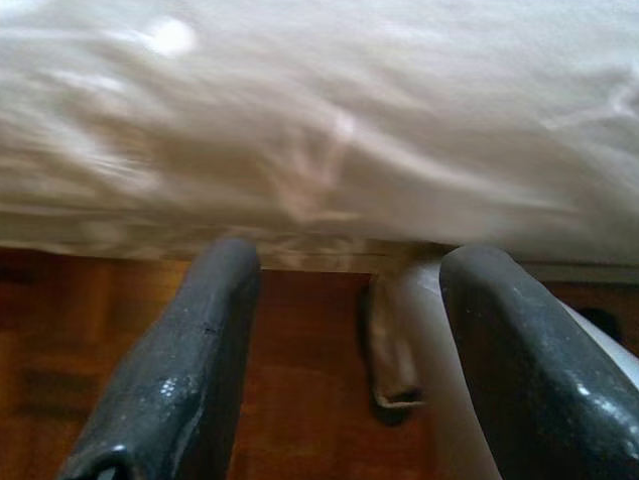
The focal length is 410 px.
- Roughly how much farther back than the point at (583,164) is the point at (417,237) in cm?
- about 4 cm
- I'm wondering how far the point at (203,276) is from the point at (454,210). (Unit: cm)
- about 15 cm
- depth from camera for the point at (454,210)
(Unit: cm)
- about 20 cm
